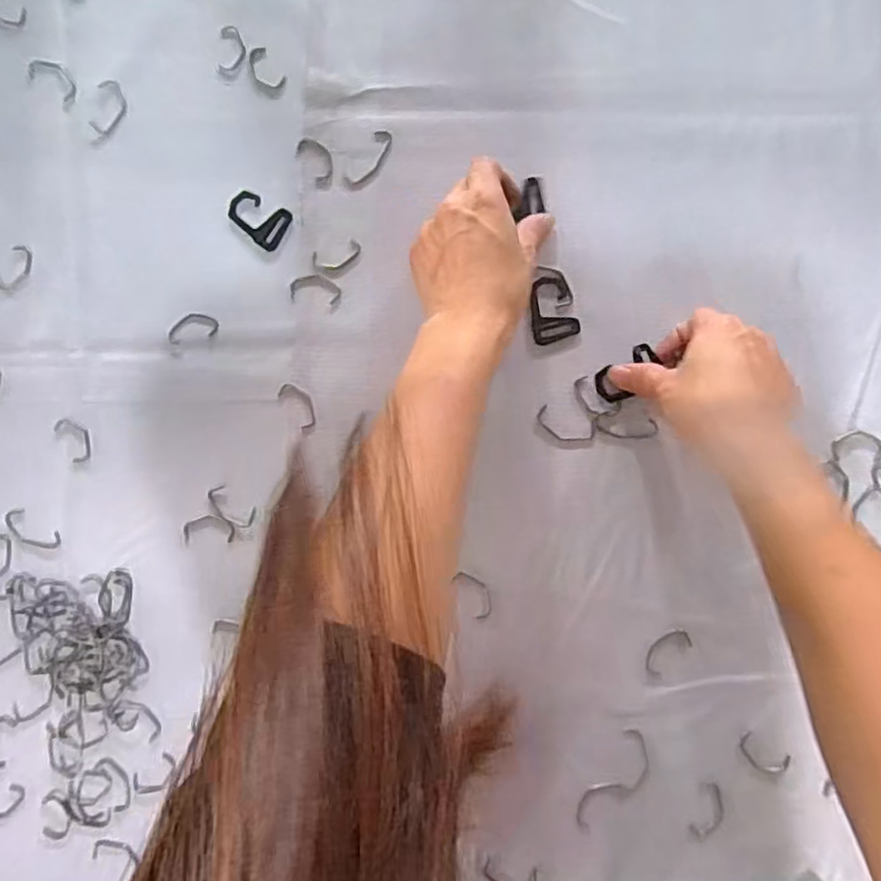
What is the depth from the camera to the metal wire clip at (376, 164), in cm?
44.4
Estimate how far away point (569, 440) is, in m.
0.43
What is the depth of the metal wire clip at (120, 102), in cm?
45.5
